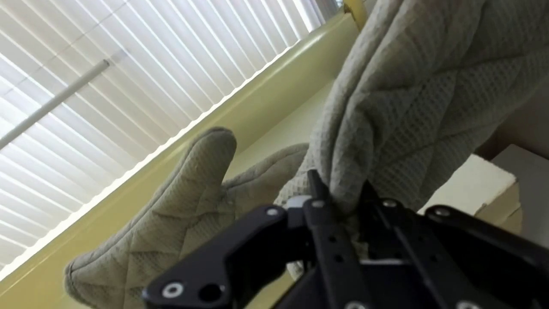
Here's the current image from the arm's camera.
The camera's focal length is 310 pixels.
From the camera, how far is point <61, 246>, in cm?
49.0 cm.
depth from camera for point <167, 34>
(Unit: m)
0.417 m.
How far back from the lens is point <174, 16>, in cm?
41.0 cm.
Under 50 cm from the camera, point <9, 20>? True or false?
True.
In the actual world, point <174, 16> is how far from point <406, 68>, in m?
0.371 m.
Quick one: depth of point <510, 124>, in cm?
76.6 cm.
